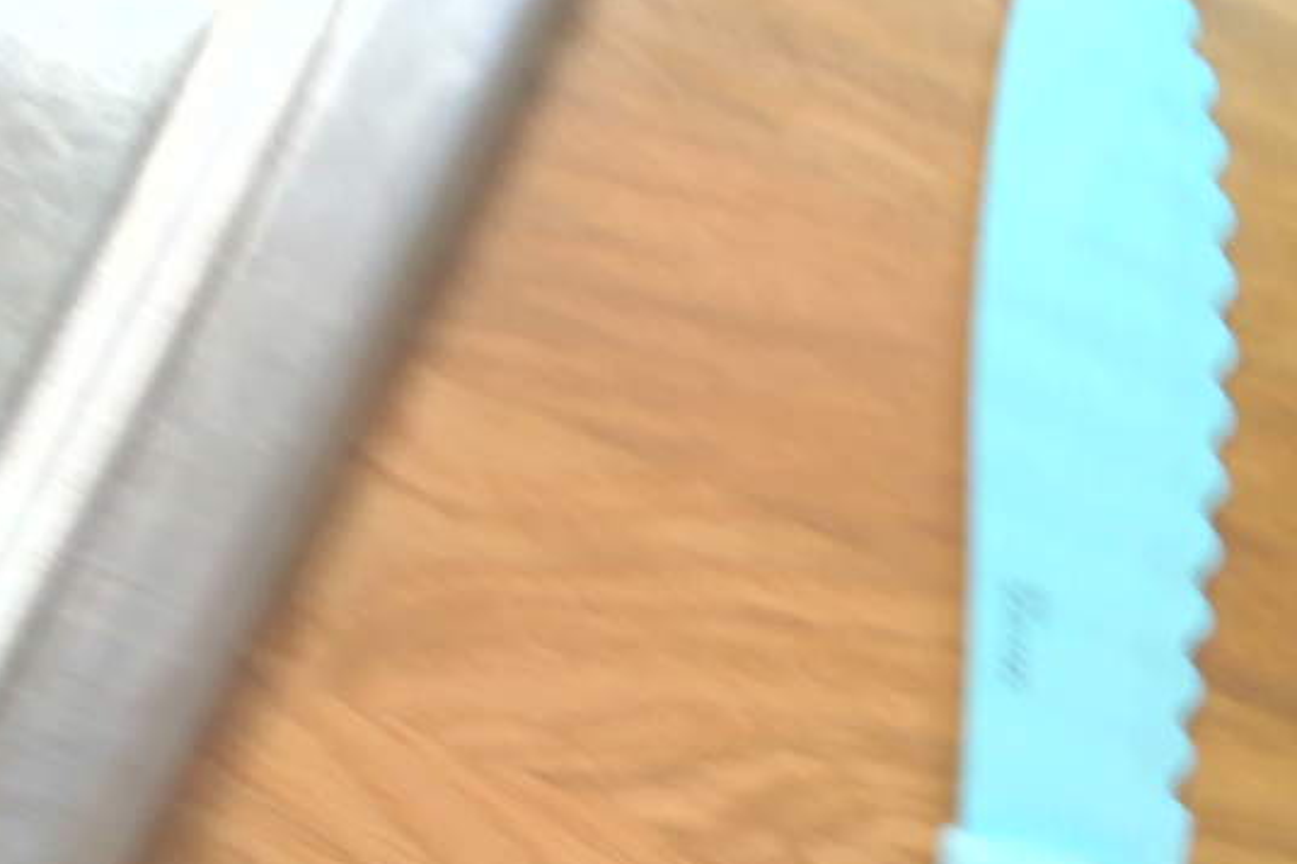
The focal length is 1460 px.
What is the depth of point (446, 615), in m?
0.204
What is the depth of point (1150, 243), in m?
0.207
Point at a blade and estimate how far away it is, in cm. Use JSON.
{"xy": [1094, 480], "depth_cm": 20.6}
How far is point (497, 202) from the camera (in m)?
0.205
